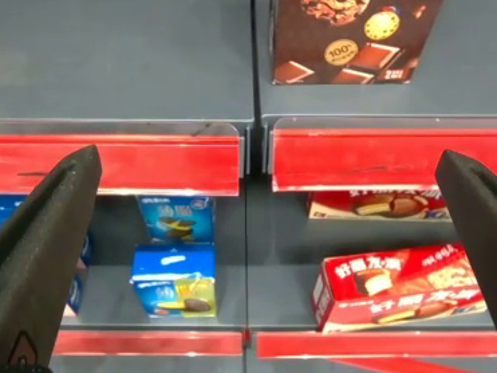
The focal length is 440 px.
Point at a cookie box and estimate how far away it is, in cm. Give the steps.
Location: (363, 2)
Opposite edges: (272, 9), (438, 9)
Span in the image = 438 - 272 = 166 px
True span ≈ 9.2 cm
Depth = focal length · true span / span in the image = 440 · 9.2 / 166 = 24.4 cm
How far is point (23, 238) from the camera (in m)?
0.09
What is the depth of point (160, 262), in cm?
50.8
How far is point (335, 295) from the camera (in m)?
0.51
